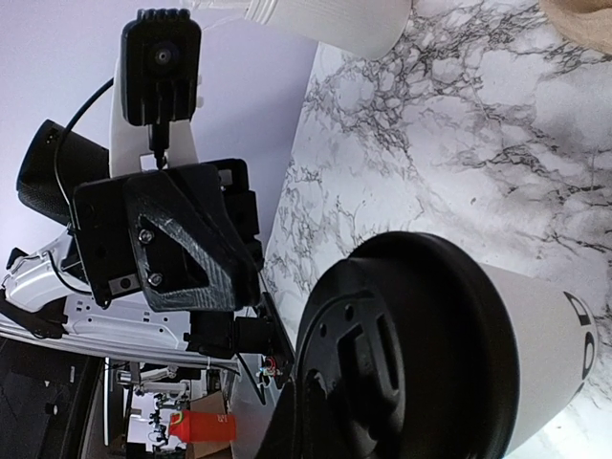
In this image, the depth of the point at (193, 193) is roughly 0.131m.
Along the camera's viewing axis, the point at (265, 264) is 0.663m out.
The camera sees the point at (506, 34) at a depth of 0.167m.
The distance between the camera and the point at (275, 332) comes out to 0.512m.
